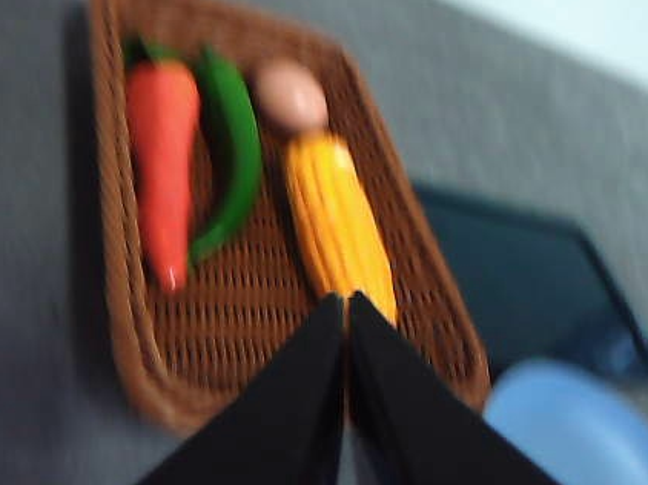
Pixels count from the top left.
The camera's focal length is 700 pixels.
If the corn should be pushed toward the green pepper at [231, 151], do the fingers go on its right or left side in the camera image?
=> right
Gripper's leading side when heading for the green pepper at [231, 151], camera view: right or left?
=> left
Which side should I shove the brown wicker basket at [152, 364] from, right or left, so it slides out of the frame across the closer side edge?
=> right
